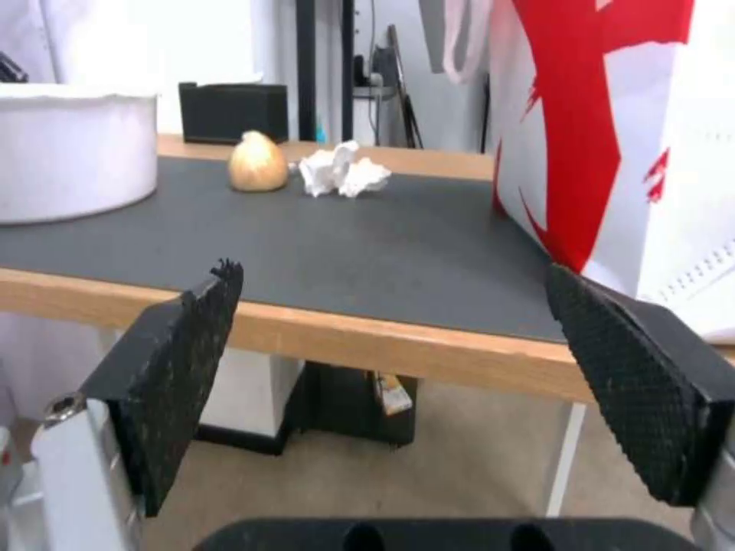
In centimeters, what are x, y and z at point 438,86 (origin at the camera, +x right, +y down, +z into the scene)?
(53.2, -105.2, 281.7)

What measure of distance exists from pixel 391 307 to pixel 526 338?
8.9 centimetres

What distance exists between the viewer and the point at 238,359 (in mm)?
1164

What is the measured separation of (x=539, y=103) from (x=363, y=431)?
3.499ft

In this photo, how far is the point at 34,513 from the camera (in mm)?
66

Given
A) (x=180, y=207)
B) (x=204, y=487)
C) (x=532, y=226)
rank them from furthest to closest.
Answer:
(x=204, y=487) > (x=180, y=207) > (x=532, y=226)

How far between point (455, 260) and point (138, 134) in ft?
1.23

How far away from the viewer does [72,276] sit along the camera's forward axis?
0.987ft

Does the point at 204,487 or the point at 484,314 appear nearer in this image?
the point at 484,314

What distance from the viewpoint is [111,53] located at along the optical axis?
0.97m

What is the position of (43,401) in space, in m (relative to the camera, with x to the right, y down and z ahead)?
(-1.137, 0.342, 1.295)

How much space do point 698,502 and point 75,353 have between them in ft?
5.04

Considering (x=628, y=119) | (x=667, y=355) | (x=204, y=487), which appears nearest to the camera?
(x=667, y=355)

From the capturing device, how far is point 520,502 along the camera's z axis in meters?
1.08

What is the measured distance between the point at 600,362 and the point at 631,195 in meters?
0.17

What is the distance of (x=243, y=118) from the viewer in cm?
81.5

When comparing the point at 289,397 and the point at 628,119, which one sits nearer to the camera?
the point at 628,119

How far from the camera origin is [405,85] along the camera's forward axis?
2851 mm

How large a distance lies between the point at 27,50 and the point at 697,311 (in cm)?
139.8

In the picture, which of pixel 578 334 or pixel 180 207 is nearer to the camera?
pixel 578 334

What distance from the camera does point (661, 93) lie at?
20.6cm

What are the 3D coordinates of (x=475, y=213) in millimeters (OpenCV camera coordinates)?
(127, -52, 442)

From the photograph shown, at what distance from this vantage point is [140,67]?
966mm
